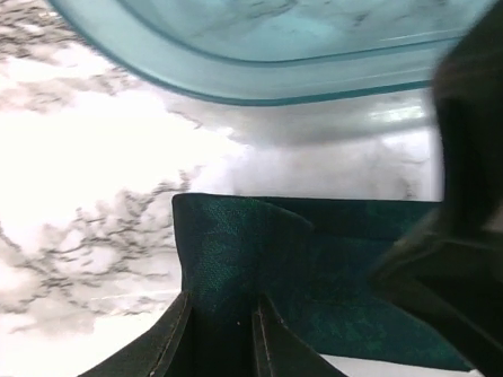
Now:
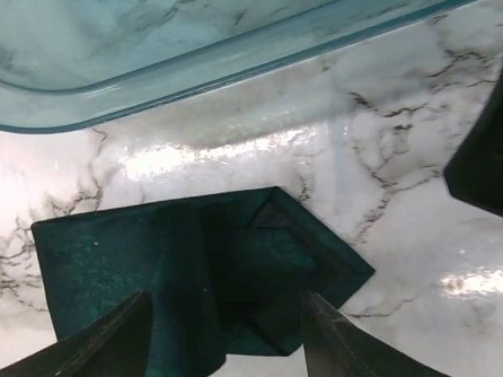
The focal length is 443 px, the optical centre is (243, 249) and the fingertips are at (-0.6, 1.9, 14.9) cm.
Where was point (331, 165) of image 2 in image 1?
[435, 173]
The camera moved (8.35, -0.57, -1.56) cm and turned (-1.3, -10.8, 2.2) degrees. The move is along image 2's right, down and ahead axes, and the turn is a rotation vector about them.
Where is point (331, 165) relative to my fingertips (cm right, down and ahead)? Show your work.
In image 1: (435, 173)
Lens distortion: small
With the camera's turn undone = (435, 173) rotated by (1.3, 10.8, -2.2) degrees = (542, 144)
Parallax in x = 542 - 331 = 211 px
Pixels from centre = 542 - 243 = 299 px
Depth = (focal length * move right - pixels from centre * move ahead) / parallax = (443 * 8.35 - 299 * (-1.56)) / 211 = (3699.05 - (-466.44)) / 211 = 4165.49 / 211 = 19.7 cm
Right of the camera = (x - centre x) * depth / focal length = (331 - 243) * 19.7 / 443 = 3.9 cm
Down from the camera = (y - centre y) * depth / focal length = (165 - 249) * 19.7 / 443 = -3.7 cm
From the fingertips = (right, down, depth) - fingertips = (3.9, -3.7, 19.7) - (-0.6, 1.9, 14.9) = (4.5, -5.6, 4.8) cm
Between the fingers? no
